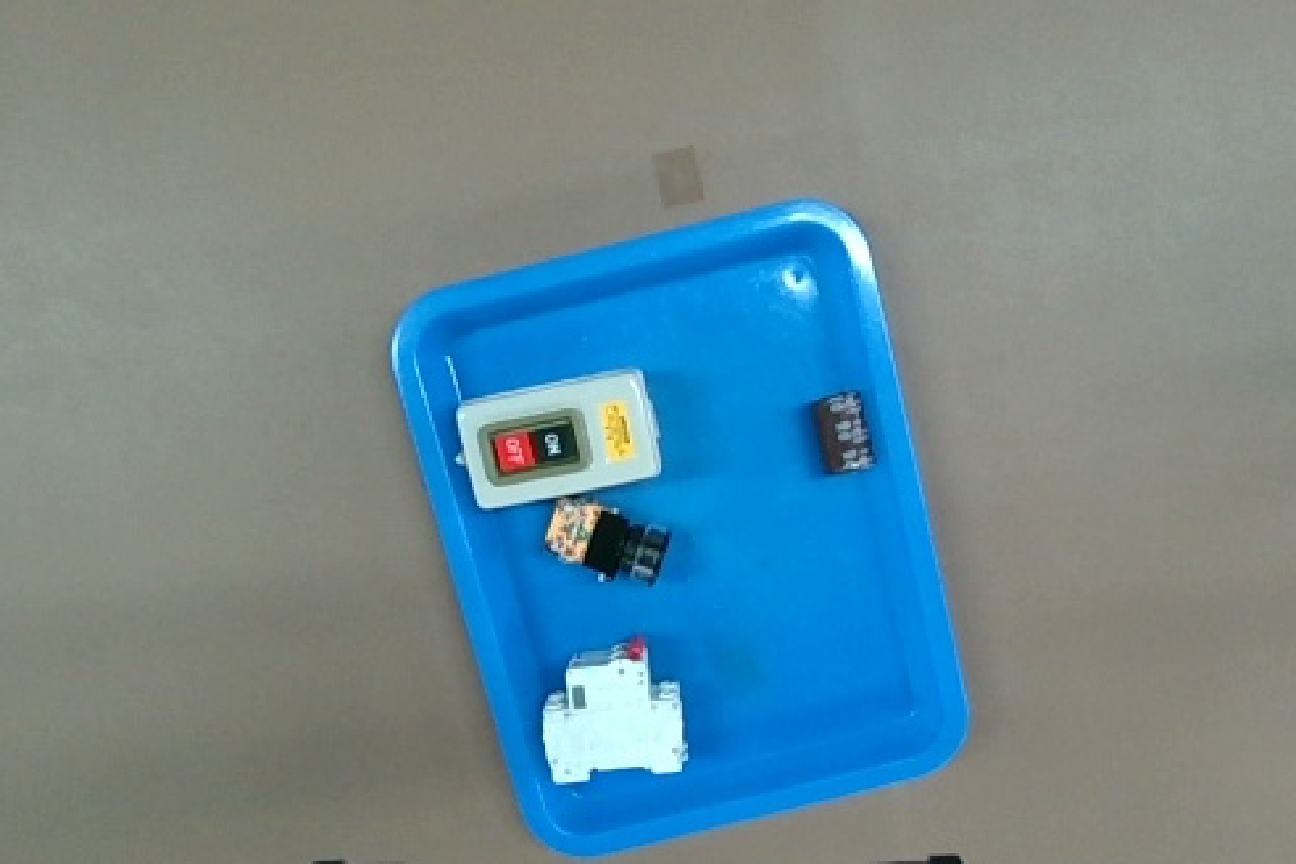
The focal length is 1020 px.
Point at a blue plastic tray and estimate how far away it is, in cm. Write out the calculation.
Location: (794, 612)
Opposite edges: (615, 244), (757, 814)
Apparent size = √((757 − 615)² + (814 − 244)²) = 587 px
True size ≈ 33.2 cm
Distance = focal length × true size ÷ apparent size = 1020 × 33.2 ÷ 587 = 57.7 cm
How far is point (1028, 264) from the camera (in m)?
0.57
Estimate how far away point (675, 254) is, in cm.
54.7
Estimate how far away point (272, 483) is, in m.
0.58
